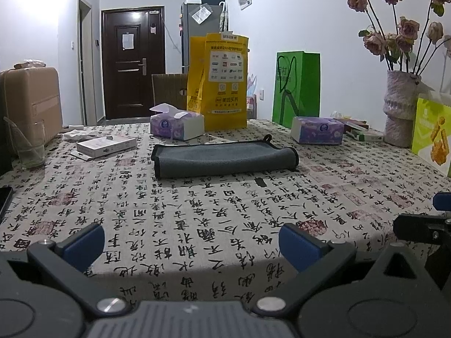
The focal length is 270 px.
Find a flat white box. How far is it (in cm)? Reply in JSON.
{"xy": [106, 145], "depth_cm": 64.9}
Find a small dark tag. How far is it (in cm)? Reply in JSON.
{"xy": [261, 182], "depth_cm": 49.0}
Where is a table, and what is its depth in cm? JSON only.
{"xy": [230, 218], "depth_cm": 37.4}
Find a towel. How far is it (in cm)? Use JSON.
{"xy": [225, 158], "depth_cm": 57.2}
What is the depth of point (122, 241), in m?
0.322
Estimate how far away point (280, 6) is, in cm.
168.6
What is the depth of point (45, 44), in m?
2.565
